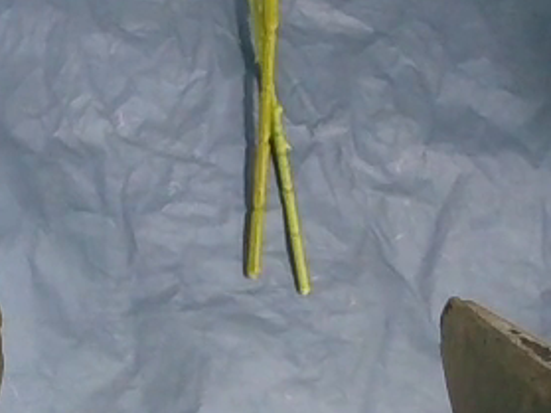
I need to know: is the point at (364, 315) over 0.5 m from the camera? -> no
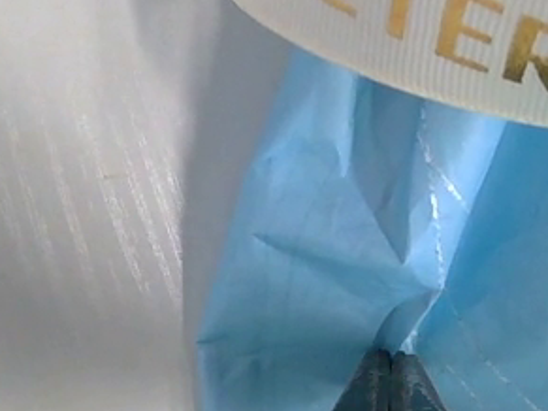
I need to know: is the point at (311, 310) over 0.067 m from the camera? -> yes
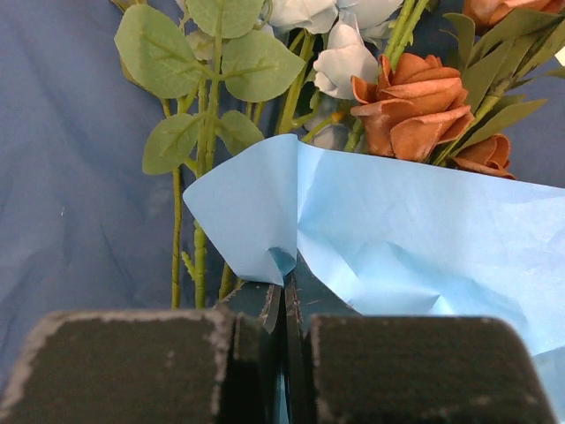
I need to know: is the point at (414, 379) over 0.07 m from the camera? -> no
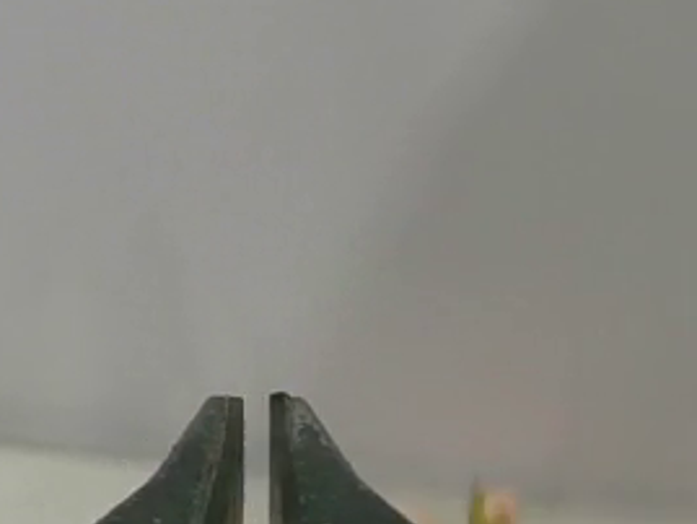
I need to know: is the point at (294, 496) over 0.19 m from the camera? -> no
